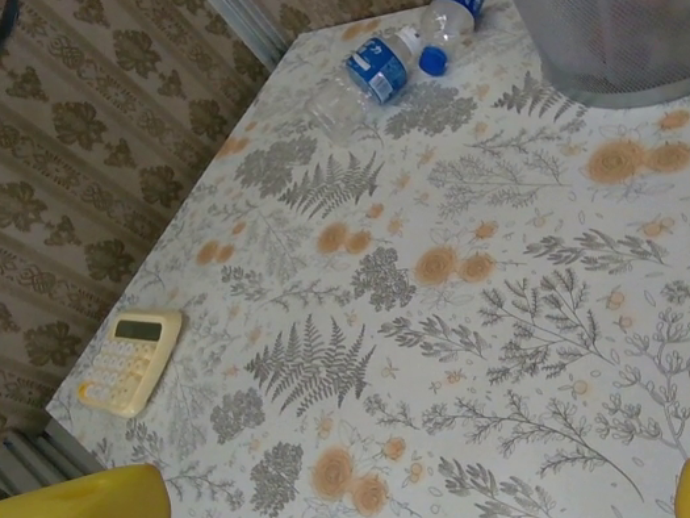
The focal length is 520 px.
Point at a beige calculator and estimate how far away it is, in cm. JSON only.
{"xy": [130, 360], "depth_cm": 58.9}
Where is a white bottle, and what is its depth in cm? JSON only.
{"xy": [373, 75], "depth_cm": 59.0}
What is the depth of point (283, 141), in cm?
71.8
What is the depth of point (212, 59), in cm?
85.1
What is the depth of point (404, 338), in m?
0.437
